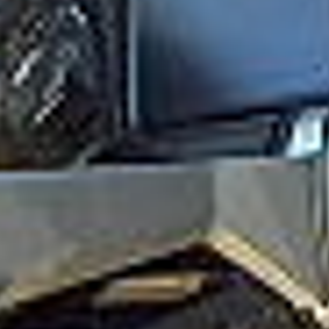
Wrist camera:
Operator: Please report the distance between the lens and pixel (268, 253).
A. 0.295 metres
B. 0.582 metres
Robot: A.
Operator: Length of the straight line joining pixel (325, 253) and pixel (268, 253)?
A. 0.132 metres
B. 0.033 metres
C. 0.066 metres
D. 0.017 metres
Robot: C.
Operator: Which is farther from the spot the photo was taken from, pixel (253, 196) or pixel (182, 46)?
A. pixel (253, 196)
B. pixel (182, 46)
Robot: B.
Operator: Give me the depth of pixel (218, 168).
A. 0.527 metres
B. 0.271 metres
Robot: B.
Operator: What's the z-distance of pixel (53, 3) from the camera?
A. 1.264 metres
B. 0.372 metres
C. 0.685 metres
D. 2.330 metres
Robot: B.
